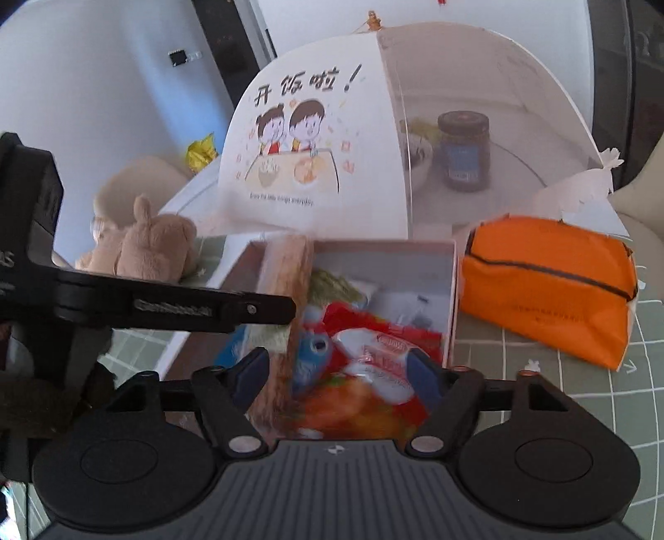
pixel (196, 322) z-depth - 0.119m
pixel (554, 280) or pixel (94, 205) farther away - pixel (94, 205)
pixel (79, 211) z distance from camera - 1.464m
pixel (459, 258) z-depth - 0.212m
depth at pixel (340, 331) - 0.217m
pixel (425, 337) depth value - 0.225m
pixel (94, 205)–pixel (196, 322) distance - 0.967m
